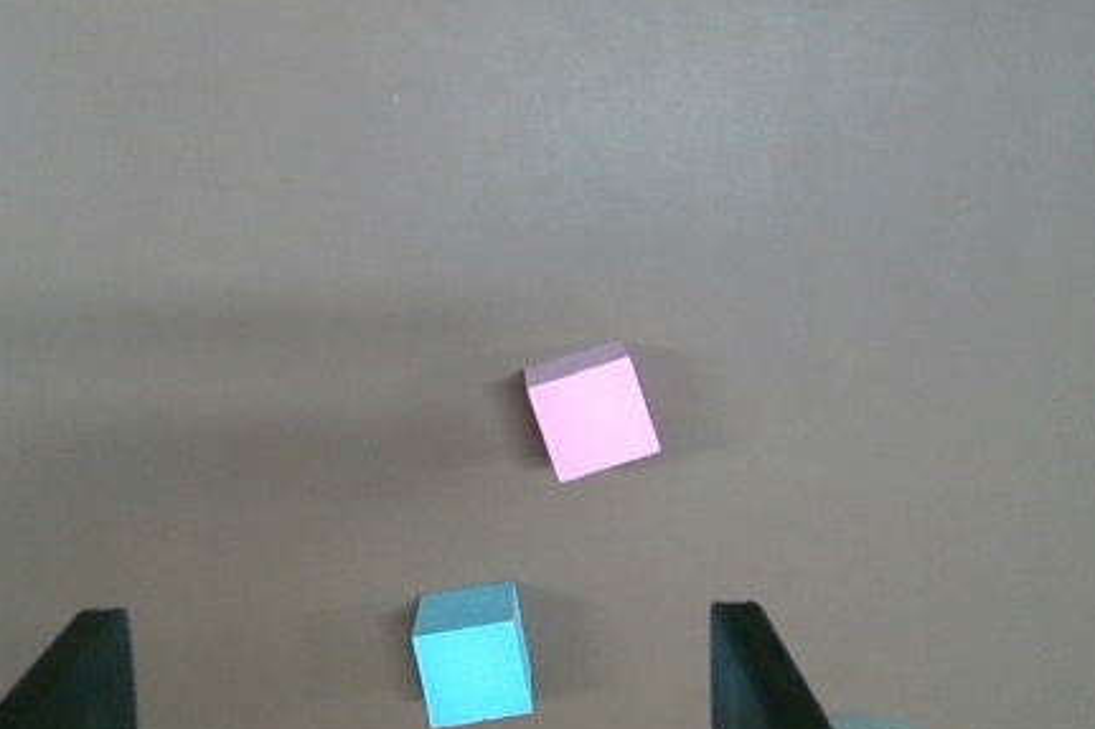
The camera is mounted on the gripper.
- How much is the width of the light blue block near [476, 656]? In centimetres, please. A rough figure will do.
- Looks like 7 cm.
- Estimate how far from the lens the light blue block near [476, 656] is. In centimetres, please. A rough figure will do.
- The light blue block near [476, 656] sits about 57 cm away.
